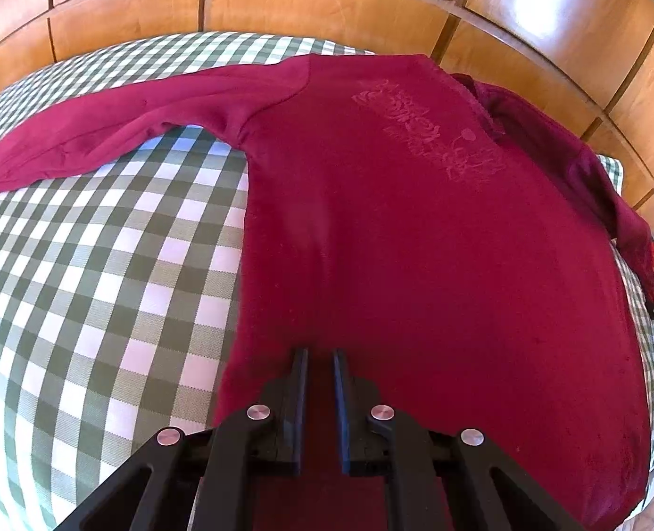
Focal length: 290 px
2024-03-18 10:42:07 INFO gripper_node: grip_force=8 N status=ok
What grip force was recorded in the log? 8 N
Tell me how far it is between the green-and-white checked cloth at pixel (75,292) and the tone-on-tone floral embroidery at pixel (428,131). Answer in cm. 25.3
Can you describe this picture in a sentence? A dark red long-sleeved top with floral embroidery lies spread out on a green-and-white checked cloth, with a black two-fingered gripper in front and shiny brown tiles or panels along the top.
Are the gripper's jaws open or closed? Slightly open
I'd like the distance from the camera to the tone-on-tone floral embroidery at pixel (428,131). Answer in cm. 19.9
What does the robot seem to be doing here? It seems to be getting ready to handle or fold a garment that is laid out flat.
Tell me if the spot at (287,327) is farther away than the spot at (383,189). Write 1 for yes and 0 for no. 0
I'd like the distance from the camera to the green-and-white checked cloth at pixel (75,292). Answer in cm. 9.9
